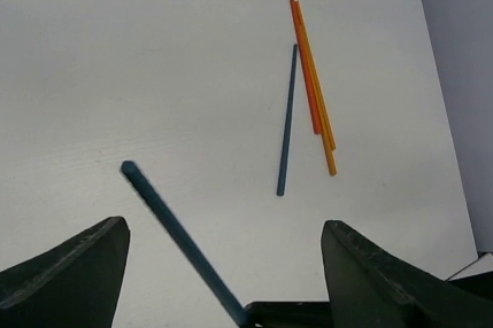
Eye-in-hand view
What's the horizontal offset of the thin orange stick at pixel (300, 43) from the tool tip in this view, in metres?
I'd say 0.074 m right.
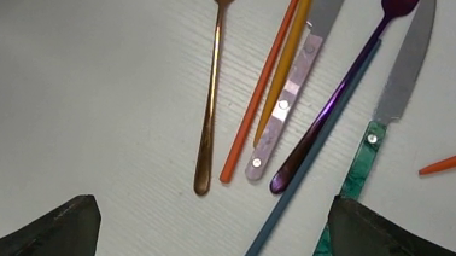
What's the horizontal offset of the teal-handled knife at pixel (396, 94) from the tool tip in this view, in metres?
I'd say 0.126 m right.
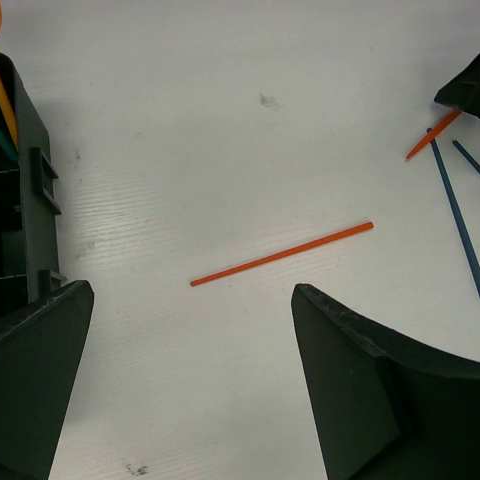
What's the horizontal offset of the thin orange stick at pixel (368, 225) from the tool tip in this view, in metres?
I'd say 0.162 m right.
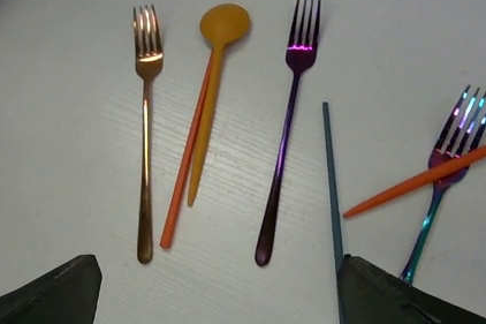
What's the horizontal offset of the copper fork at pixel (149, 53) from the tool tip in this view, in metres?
I'd say 0.058 m left.
